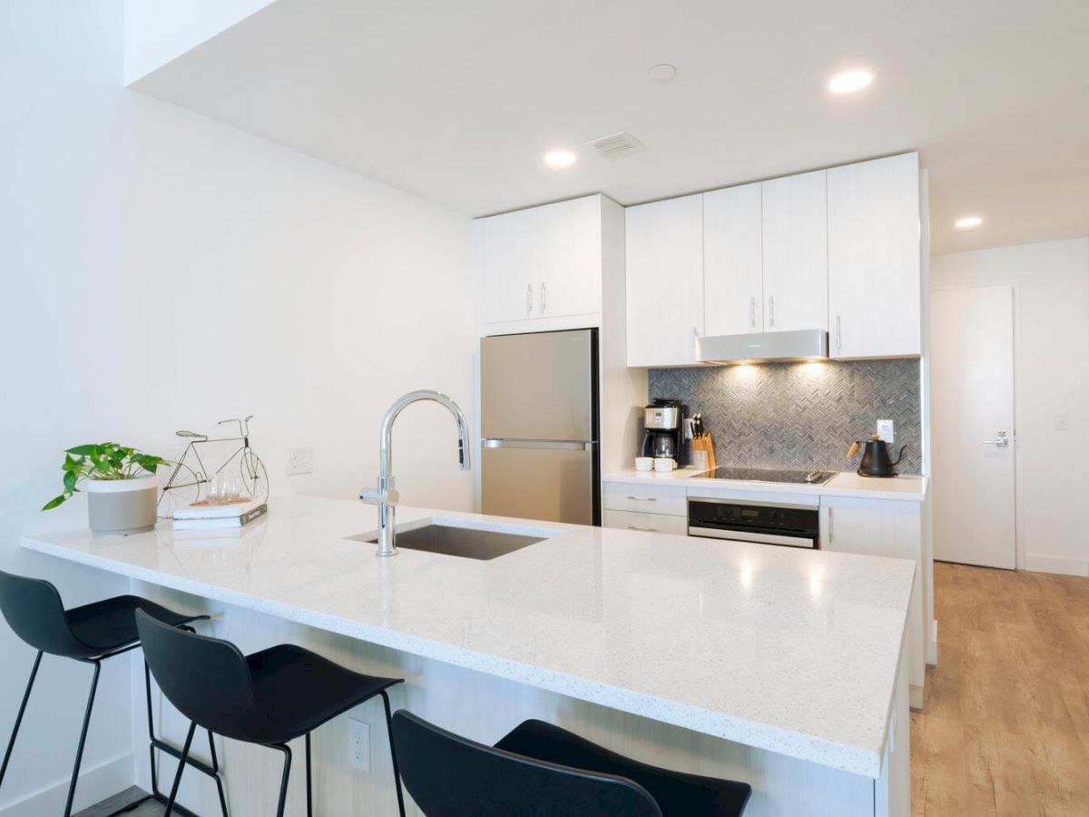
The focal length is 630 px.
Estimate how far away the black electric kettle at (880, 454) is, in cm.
314.3
